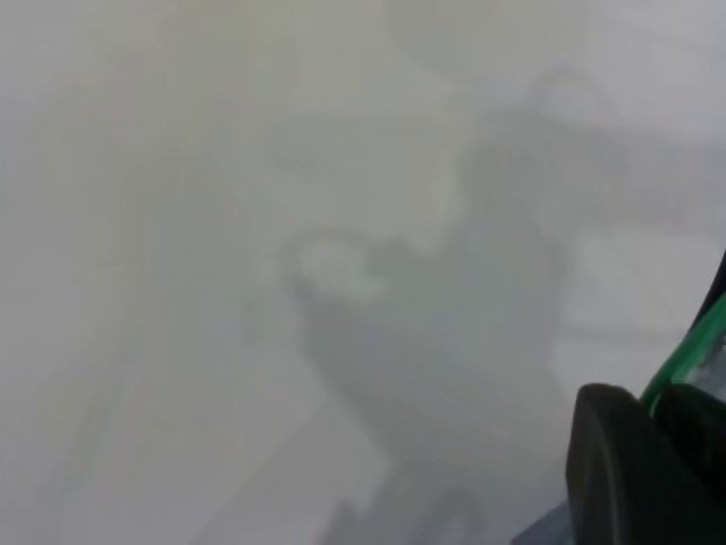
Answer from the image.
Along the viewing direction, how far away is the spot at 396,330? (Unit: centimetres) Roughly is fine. Roughly 29 cm.
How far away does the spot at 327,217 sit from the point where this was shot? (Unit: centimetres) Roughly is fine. Roughly 31 cm.
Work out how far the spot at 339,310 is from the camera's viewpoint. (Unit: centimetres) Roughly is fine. Roughly 29 cm.
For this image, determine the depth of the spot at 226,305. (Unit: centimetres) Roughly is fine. Roughly 29 cm.
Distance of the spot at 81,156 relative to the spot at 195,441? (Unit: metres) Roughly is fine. Roughly 0.13 m.
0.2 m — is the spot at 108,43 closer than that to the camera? No.
